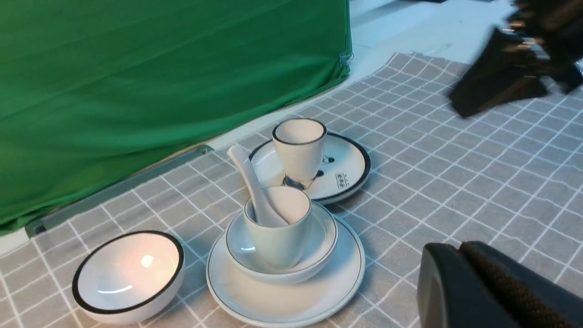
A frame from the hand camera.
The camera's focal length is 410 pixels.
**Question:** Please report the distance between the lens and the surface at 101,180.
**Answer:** 0.643 metres.

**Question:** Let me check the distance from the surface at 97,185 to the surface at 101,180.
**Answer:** 0.011 metres.

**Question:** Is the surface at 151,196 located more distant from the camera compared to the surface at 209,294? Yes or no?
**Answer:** Yes.

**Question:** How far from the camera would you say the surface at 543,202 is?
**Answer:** 0.551 metres.

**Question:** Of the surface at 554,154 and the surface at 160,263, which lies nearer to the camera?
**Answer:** The surface at 160,263.

